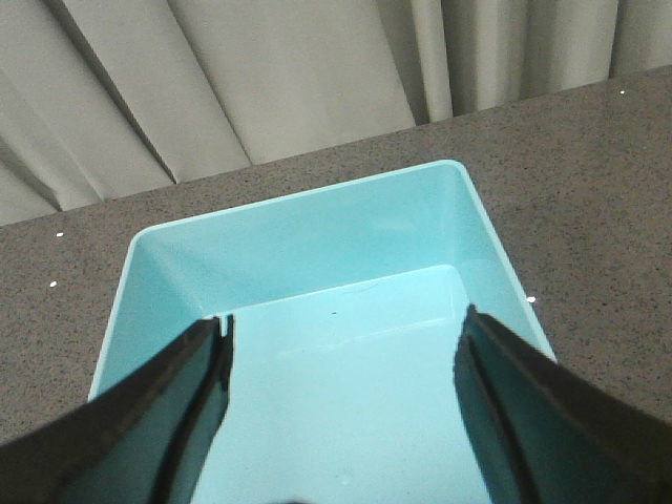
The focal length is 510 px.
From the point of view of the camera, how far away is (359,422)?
0.340 meters

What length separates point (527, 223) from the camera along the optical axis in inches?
17.29

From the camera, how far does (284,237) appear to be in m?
0.384

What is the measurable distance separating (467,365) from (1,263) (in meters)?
0.588

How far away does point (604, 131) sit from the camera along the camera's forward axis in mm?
501

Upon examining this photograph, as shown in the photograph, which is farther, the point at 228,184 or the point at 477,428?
the point at 228,184

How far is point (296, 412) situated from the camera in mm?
355

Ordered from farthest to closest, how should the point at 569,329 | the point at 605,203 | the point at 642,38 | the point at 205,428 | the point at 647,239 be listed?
the point at 642,38, the point at 605,203, the point at 647,239, the point at 569,329, the point at 205,428

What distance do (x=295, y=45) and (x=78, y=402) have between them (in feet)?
1.196

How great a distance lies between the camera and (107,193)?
0.588 meters

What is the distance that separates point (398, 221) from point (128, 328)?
19.8 cm

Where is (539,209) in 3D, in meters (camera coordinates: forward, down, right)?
(0.447, -0.016, 0.175)

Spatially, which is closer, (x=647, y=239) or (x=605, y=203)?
(x=647, y=239)

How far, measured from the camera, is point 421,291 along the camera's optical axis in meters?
0.406

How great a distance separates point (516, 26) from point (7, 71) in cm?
49.3

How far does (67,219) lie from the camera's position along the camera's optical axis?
0.582m

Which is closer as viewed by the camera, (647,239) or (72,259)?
(647,239)

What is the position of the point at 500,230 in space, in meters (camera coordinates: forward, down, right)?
(0.440, 0.002, 0.139)

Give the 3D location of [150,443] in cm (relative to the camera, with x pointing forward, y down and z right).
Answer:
(7.9, 3.3, -2.8)

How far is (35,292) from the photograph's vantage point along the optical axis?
50.7 cm

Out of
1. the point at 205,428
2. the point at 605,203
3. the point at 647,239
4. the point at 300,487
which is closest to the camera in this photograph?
the point at 205,428

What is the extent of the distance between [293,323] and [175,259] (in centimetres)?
10.3

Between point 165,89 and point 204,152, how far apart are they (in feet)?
0.277
